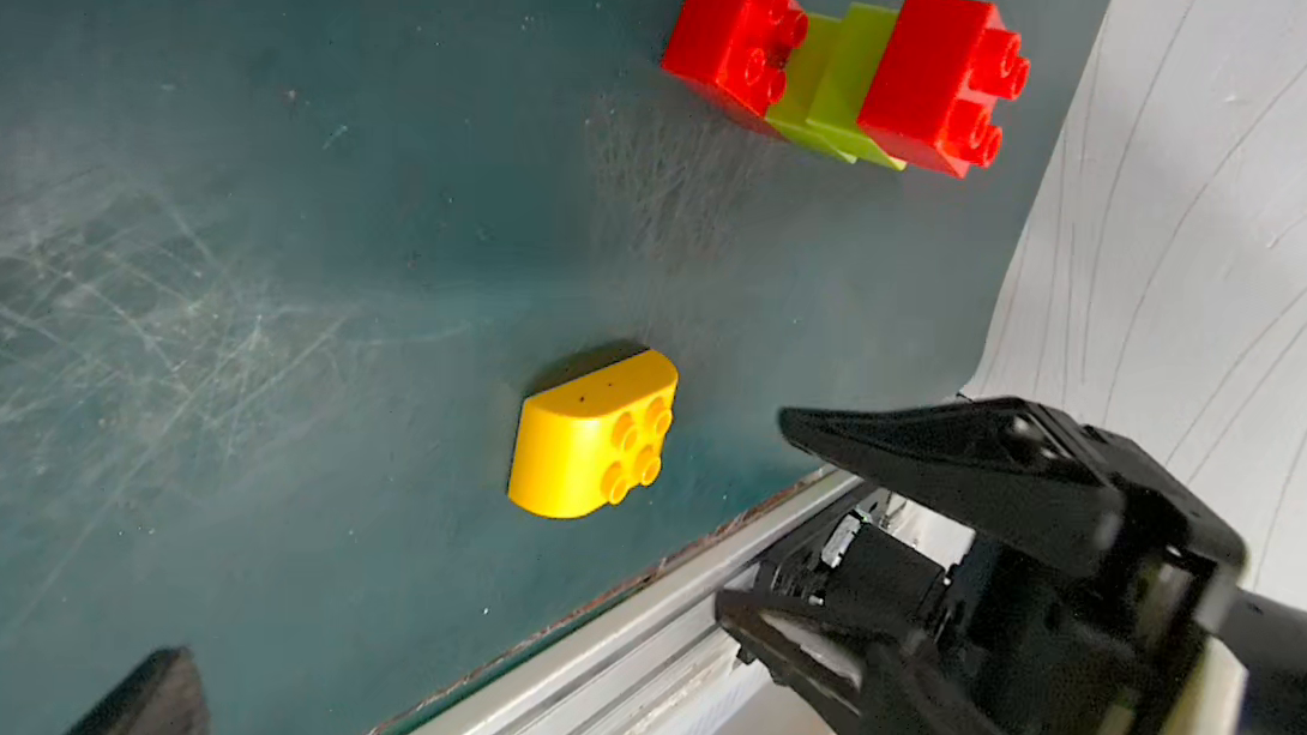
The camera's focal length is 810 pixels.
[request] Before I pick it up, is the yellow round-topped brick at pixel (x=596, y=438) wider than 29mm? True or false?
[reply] True
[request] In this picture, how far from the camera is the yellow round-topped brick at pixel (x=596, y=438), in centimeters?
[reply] Around 22.8cm
